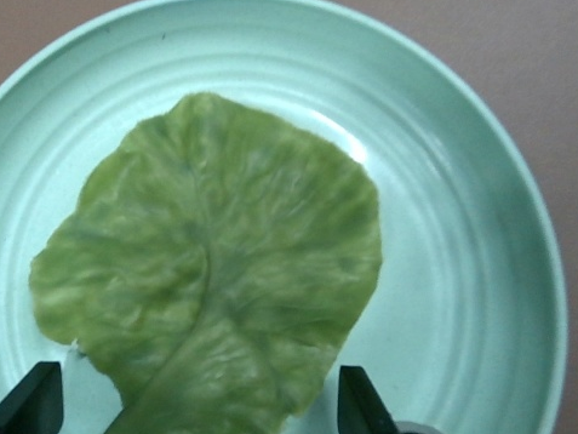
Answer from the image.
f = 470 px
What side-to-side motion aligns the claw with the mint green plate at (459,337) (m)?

0.088 m right to line up with the mint green plate at (459,337).

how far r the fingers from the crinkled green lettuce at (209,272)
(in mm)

Close to 42 mm.

